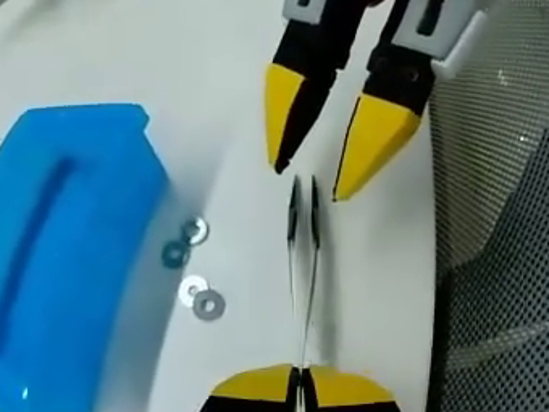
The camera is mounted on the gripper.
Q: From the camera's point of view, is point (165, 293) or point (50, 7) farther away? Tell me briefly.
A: Looks like point (50, 7).
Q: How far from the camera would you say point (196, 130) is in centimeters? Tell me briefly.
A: 22.3 cm, roughly.
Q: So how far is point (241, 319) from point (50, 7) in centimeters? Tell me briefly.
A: I get 67.8 cm.
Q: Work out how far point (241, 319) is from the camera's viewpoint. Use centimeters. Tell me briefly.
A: 15.8 cm or so.
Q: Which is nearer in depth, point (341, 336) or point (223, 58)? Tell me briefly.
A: Looks like point (341, 336).
